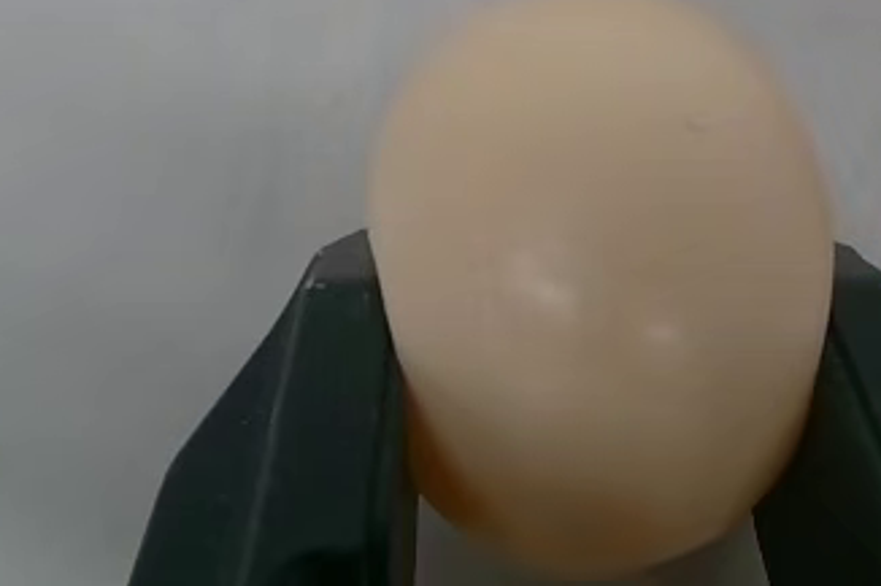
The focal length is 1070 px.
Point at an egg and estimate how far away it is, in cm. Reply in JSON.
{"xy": [603, 233], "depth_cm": 7.0}
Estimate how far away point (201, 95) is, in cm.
11.1
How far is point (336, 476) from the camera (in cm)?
6.3
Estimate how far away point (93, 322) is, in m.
0.096
